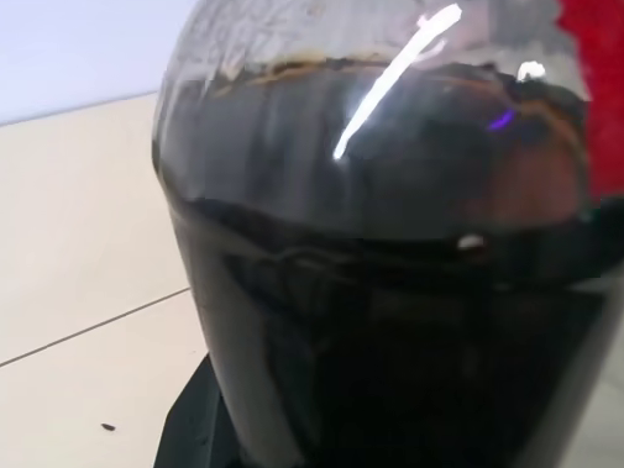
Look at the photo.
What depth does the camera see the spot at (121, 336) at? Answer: Close to 0.220m.
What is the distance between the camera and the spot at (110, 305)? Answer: It's roughly 0.235m from the lens.
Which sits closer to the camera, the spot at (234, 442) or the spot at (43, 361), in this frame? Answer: The spot at (234, 442), by the look of it.
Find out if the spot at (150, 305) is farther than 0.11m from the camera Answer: yep
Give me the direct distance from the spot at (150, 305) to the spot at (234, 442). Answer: Straight line: 0.190m.
